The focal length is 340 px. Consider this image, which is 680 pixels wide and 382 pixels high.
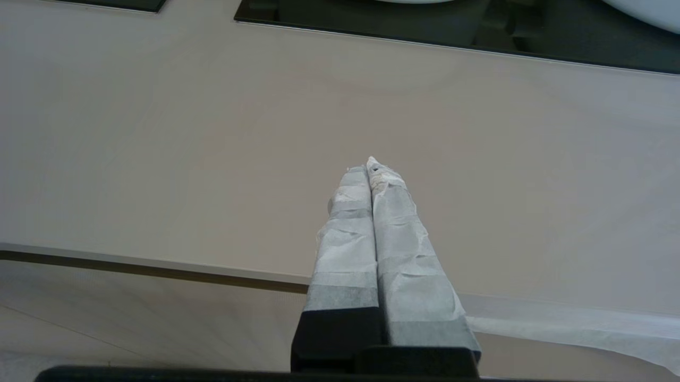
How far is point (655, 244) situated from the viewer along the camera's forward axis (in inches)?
9.92

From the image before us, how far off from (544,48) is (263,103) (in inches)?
11.93

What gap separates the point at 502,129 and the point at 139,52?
0.351 m

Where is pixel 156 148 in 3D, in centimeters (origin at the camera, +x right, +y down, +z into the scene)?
(-14.9, -3.6, 27.5)

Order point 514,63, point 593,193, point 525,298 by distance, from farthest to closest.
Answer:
point 514,63
point 593,193
point 525,298

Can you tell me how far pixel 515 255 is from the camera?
24.3 centimetres

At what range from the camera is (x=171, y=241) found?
0.235 metres

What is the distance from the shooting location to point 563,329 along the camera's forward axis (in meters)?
0.219

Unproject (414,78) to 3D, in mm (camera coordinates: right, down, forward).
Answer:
(70, -111, 332)

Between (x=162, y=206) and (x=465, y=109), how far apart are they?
268 mm

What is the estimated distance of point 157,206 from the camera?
24.8cm

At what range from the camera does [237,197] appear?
255mm

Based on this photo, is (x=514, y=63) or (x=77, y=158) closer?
(x=77, y=158)

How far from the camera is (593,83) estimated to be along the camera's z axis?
341 millimetres

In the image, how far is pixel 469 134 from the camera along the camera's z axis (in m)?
0.299

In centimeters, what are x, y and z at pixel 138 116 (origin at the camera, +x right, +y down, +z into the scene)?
(-17.3, -6.4, 29.1)

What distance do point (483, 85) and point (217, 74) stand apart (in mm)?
255

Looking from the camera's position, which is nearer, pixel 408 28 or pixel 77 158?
pixel 77 158

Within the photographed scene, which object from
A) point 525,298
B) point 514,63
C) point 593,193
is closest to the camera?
point 525,298

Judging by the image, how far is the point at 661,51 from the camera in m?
0.368

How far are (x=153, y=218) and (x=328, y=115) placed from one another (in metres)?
0.161

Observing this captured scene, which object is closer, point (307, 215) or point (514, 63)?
point (307, 215)

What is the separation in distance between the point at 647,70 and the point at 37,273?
56.8cm
